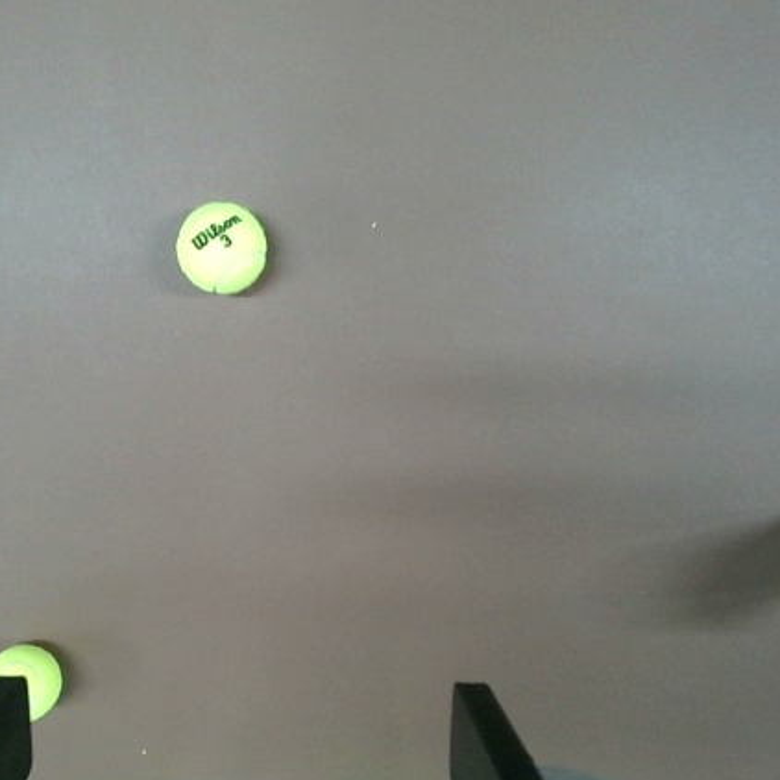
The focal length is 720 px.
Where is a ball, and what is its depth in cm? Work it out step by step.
Location: (220, 248)
Opposite edges: (220, 202), (220, 292)
Apparent span = 292 - 202 = 90 px
Real span: about 6.6 cm
Distance = focal length * real span / apparent span = 720 * 6.6 / 90 = 52.8 cm
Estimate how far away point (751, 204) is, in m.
0.575
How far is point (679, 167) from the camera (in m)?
0.569
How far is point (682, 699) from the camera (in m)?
0.677
